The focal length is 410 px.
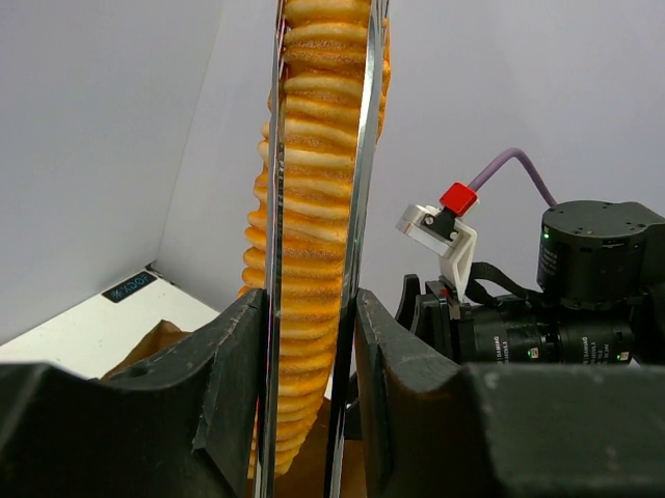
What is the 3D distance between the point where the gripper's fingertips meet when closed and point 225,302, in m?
0.716

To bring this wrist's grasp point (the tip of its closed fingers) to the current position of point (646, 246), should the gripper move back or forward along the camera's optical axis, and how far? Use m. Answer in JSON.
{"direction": "forward", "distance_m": 0.103}

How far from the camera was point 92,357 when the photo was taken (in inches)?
23.39

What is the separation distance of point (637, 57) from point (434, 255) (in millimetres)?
368

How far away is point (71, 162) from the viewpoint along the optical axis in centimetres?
51.7

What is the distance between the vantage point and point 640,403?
0.105 feet

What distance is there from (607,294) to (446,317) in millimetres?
104

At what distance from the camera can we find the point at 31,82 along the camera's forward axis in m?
0.419

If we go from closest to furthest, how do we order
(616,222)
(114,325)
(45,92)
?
(616,222) < (45,92) < (114,325)

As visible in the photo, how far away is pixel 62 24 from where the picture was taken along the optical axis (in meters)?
0.419

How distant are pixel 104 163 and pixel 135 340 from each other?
28.0 centimetres

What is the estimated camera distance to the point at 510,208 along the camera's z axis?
61.0cm

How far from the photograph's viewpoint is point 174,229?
807 mm

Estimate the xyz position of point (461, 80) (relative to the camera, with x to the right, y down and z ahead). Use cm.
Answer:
(19.3, -24.3, 57.0)

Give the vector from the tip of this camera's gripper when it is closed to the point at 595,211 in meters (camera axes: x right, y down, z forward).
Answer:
(0.189, -0.045, 0.125)

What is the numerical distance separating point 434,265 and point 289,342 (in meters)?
0.584

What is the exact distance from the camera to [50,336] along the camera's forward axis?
59.4cm

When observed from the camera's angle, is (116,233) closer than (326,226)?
No

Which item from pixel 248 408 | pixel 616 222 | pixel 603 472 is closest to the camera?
pixel 603 472

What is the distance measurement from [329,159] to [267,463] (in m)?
0.100

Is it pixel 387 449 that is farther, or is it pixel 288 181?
pixel 288 181

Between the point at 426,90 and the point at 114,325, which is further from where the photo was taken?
the point at 114,325

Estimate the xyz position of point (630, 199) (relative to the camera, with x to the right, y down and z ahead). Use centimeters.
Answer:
(42.7, -7.4, 56.3)

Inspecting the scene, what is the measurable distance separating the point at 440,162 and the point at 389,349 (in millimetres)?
574

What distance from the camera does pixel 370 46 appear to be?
4.52 inches

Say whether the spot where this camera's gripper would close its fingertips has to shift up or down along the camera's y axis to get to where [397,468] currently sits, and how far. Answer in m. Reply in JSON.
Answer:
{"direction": "down", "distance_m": 0.021}

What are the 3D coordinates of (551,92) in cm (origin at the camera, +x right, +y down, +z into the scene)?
(30.6, -21.6, 54.5)
